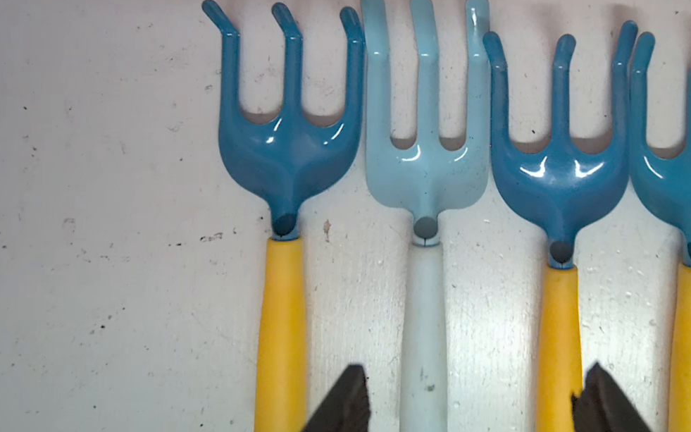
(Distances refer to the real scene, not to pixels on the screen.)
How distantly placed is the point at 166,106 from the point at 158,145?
0.020 metres

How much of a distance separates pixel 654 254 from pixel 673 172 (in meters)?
0.044

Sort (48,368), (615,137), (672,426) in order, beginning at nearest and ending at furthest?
(615,137)
(672,426)
(48,368)

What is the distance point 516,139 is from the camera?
0.233 metres

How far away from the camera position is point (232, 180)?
10.61 inches

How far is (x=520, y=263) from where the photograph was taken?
24.7 centimetres

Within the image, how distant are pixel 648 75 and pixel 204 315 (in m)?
0.263

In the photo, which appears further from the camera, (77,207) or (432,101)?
(77,207)

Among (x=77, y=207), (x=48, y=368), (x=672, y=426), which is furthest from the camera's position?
(x=48, y=368)

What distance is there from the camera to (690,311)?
0.716 ft

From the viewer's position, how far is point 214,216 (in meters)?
0.276

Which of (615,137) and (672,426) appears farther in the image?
(672,426)

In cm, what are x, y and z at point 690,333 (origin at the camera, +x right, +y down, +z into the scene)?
(17.5, 5.9, 22.0)

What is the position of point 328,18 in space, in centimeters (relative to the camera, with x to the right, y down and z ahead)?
(-0.9, -9.4, 24.0)

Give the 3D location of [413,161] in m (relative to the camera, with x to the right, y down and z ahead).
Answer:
(0.035, -0.026, 0.240)

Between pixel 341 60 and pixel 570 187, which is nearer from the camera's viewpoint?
pixel 570 187

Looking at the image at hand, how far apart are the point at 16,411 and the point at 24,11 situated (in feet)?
0.641

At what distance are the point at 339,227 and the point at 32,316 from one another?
0.165 m

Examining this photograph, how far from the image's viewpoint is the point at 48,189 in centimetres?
29.1

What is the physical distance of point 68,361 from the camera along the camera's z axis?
31.0 cm

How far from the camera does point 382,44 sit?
0.232 meters

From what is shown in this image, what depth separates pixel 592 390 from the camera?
8.5 centimetres

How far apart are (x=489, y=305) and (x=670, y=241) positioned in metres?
0.103
